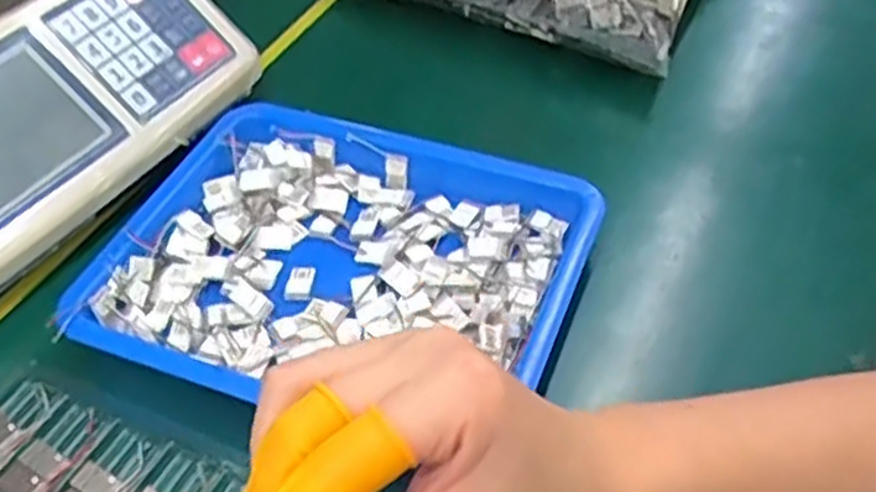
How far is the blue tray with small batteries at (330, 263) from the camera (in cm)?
40.6
